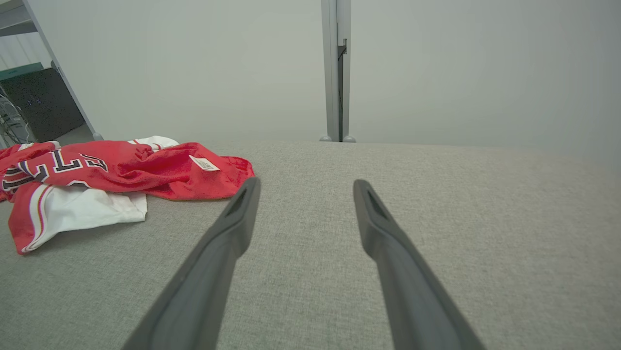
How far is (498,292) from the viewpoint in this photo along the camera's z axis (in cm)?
16.7

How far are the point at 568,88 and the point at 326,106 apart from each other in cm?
56.3

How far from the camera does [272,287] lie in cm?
18.7

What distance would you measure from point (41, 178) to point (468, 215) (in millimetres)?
458

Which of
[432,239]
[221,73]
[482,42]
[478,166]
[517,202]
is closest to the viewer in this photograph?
[432,239]

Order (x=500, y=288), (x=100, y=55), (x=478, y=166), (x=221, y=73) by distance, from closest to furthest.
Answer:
1. (x=500, y=288)
2. (x=478, y=166)
3. (x=221, y=73)
4. (x=100, y=55)

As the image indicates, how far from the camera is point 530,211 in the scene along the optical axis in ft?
0.760

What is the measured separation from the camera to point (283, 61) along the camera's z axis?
625mm

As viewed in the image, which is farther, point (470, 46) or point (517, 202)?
point (470, 46)

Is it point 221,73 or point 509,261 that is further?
point 221,73

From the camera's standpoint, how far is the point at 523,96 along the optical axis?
0.536m

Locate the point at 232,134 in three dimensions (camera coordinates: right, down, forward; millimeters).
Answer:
(-251, -128, 788)

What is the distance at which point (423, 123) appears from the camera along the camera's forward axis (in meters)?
0.631

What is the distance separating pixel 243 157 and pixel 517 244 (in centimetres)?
34.7

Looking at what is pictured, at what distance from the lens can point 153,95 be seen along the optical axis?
30.65 inches

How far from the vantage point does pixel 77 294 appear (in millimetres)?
195

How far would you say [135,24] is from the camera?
65.8 cm

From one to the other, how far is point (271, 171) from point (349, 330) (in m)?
0.218

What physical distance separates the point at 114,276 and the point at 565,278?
1.229ft

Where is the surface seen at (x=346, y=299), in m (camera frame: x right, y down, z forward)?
(0.028, 0.094, 0.174)

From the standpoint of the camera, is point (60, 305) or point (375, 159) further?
point (375, 159)

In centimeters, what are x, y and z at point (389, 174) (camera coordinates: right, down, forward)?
(10.5, 0.2, 30.6)

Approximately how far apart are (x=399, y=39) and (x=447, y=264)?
20.69 inches
